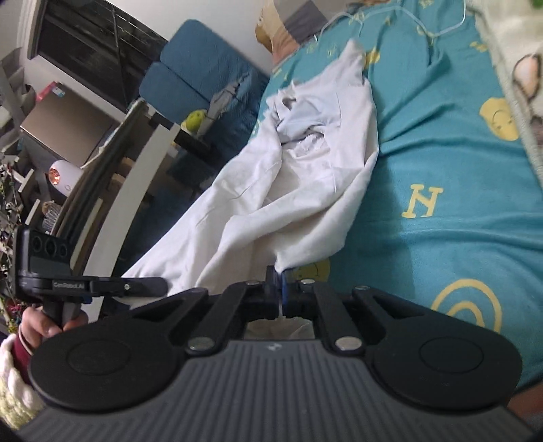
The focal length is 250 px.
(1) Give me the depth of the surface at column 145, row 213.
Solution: 1258 millimeters.
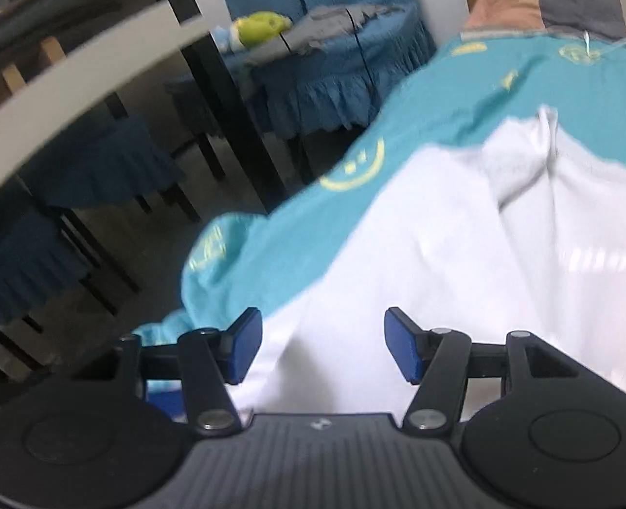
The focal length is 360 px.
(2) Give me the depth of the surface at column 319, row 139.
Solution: 1077 millimeters.
